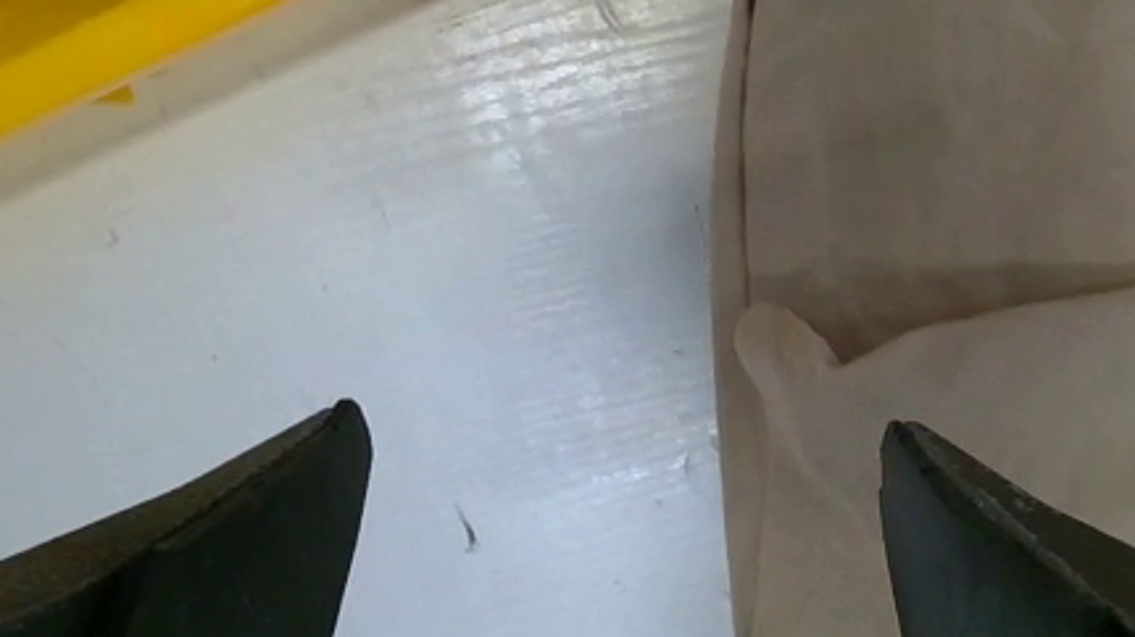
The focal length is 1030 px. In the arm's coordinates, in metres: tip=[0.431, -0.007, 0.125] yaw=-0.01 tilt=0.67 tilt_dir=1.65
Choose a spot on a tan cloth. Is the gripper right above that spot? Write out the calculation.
Tan cloth: at (1115, 159)
Going straight down, the gripper lands at: (673, 294)
Error right in the image ≈ 0.104 m
Error up in the image ≈ 0.036 m
Image right, in the arm's axes = (cos(yaw), sin(yaw)) = (cos(-0.01), sin(-0.01)) = (1.000, -0.010)
Image up, in the arm's axes = (-sin(yaw), cos(yaw)) = (0.010, 1.000)
Move = error right × image right + error up × image up = 0.104 × (1.000, -0.010) + 0.036 × (0.010, 1.000) = (0.104, 0.035) m
Goal = tip + move = (0.431, -0.007) + (0.104, 0.035) = (0.535, 0.028) m
Length of the move = √(0.104² + 0.035²) = 0.110 m
Lined up (within 0.02 m)? 0.110 ≥ 0.02, so no
